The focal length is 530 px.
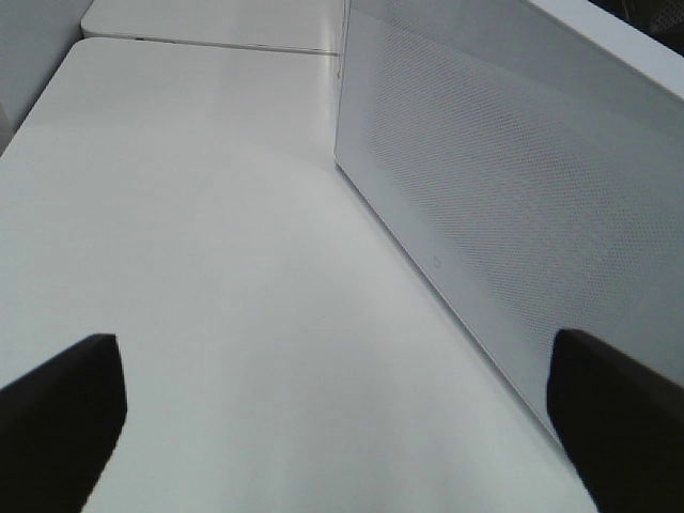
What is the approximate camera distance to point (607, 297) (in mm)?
290

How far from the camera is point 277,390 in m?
0.380

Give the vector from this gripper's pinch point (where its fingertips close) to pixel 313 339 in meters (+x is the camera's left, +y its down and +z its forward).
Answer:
(0.020, 0.051, 0.289)

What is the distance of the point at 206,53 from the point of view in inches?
26.39

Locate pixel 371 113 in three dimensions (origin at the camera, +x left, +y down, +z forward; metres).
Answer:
(-0.027, -0.102, 0.452)

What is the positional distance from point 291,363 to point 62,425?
307 mm

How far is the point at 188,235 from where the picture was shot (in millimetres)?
472

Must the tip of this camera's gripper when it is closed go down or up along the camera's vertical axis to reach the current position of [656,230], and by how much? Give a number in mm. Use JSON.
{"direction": "up", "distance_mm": 33}

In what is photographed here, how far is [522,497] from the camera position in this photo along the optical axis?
34.4cm

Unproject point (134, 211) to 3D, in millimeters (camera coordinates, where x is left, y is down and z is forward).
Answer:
(189, -20, 487)

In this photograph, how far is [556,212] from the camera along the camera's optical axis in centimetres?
30.4

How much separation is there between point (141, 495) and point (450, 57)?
1.106 ft

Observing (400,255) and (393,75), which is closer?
(393,75)

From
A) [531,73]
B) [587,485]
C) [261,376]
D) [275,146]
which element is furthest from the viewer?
[275,146]

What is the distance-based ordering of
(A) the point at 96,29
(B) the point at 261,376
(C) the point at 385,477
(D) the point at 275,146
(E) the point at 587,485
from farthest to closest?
(A) the point at 96,29, (D) the point at 275,146, (B) the point at 261,376, (C) the point at 385,477, (E) the point at 587,485

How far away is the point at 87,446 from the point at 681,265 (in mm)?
253

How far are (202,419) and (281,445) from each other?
5.7 centimetres

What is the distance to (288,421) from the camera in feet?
1.200

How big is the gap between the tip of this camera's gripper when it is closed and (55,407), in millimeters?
57

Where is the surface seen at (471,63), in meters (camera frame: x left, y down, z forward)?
(-0.081, -0.105, 0.328)

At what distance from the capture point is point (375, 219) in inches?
19.69

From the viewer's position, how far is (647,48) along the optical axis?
24.9 cm

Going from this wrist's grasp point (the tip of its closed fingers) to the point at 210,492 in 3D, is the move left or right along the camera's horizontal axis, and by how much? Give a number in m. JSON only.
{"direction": "left", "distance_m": 0.081}

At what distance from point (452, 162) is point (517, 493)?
223mm

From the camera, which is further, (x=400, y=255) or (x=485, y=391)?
(x=400, y=255)

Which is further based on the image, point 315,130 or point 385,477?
point 315,130

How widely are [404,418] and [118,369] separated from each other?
29.0 cm
